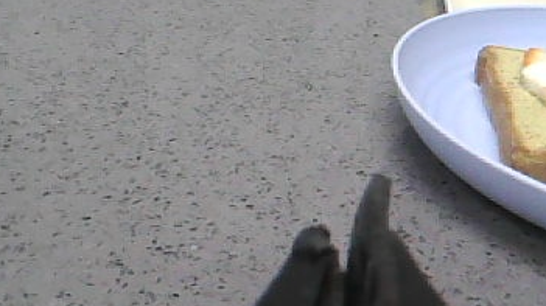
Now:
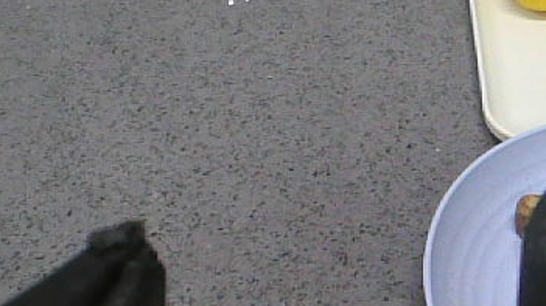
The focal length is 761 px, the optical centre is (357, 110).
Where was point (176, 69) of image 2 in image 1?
out of view
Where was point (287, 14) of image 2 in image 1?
out of view
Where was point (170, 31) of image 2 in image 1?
out of view
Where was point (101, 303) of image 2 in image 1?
on the gripper
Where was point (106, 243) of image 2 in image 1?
on the gripper
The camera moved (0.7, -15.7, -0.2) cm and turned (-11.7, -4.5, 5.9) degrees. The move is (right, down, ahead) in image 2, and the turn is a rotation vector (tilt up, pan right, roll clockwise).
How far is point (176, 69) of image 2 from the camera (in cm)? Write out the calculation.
In image 1: out of view, so can't triangulate
Estimated depth ≈ 50.2 cm
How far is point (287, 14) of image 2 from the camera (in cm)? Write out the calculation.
In image 1: out of view, so can't triangulate
Estimated depth ≈ 55.5 cm
